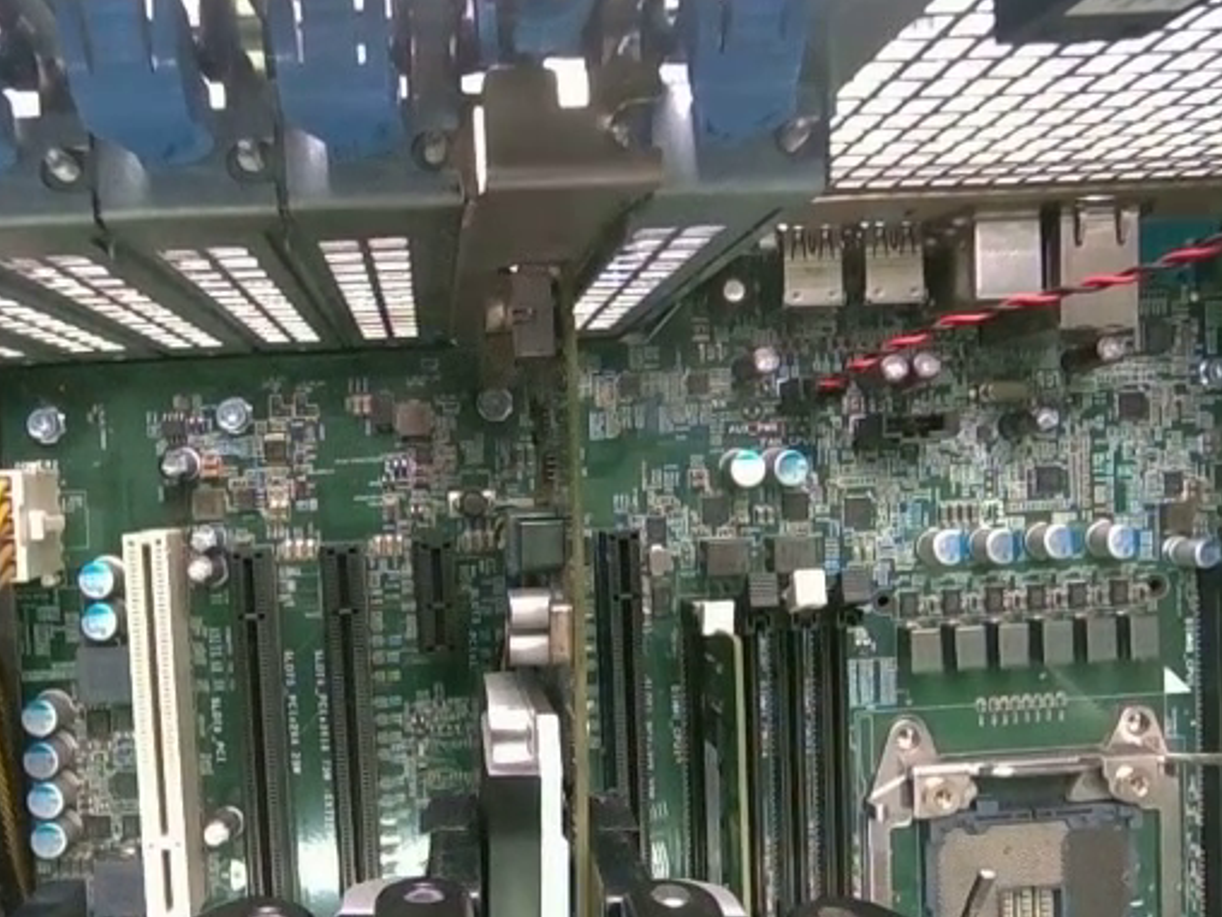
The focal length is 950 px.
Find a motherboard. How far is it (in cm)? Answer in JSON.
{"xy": [893, 612], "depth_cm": 22.1}
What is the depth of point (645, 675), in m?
0.22
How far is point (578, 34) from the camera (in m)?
0.10
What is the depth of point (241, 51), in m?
0.10
